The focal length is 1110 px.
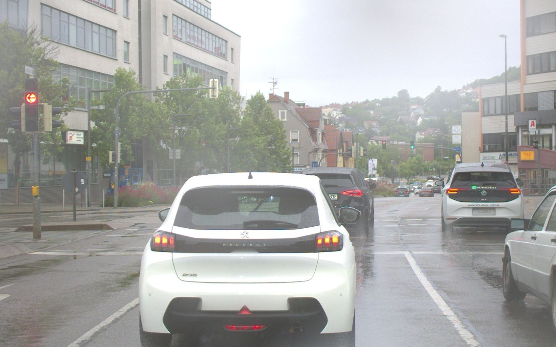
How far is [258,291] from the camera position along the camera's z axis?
797 centimetres

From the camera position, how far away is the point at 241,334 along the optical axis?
25.9 feet

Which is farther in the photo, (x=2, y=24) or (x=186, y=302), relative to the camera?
(x=2, y=24)

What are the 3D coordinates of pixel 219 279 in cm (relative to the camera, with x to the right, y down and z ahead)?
(-42, 76, 800)

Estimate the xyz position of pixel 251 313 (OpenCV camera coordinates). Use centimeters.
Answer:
(-19, 100, 791)

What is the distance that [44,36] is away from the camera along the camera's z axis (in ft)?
194

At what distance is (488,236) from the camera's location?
22.8 m

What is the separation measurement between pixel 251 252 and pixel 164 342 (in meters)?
0.91

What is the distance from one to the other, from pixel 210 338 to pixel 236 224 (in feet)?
2.74

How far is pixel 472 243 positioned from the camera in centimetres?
2319

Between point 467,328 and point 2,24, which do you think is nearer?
point 467,328

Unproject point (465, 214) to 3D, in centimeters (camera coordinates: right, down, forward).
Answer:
(392, 85, 2316)

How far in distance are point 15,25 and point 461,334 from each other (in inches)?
2030

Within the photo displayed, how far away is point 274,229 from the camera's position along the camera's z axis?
26.1ft

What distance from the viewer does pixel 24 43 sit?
191ft

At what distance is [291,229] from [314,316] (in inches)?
25.4

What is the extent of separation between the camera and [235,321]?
25.9 feet

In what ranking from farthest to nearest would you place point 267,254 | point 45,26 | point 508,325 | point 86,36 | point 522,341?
1. point 86,36
2. point 45,26
3. point 508,325
4. point 522,341
5. point 267,254

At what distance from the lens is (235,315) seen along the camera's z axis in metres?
7.95

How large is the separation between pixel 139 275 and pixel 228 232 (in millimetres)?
738

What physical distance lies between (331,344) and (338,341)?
105mm

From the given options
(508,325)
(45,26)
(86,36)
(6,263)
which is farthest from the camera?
(86,36)

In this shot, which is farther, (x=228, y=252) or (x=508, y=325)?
(x=508, y=325)
